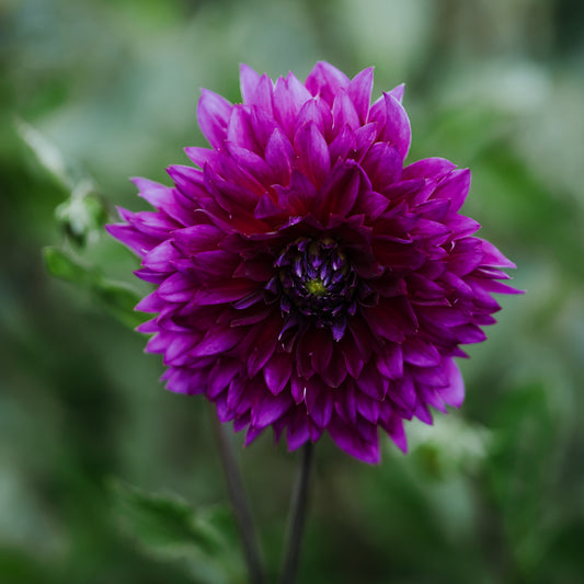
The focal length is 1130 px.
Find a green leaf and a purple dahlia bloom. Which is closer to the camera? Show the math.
Green leaf: pixel (176, 531), depth ~ 34.9 cm
Purple dahlia bloom: pixel (312, 263), depth ~ 30.1 cm
Depths: 30.1 < 34.9
Closer: purple dahlia bloom
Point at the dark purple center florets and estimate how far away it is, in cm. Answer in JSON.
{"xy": [316, 284], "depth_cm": 30.1}
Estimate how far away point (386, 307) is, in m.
0.297
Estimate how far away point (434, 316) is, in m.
0.292
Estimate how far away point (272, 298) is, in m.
0.304
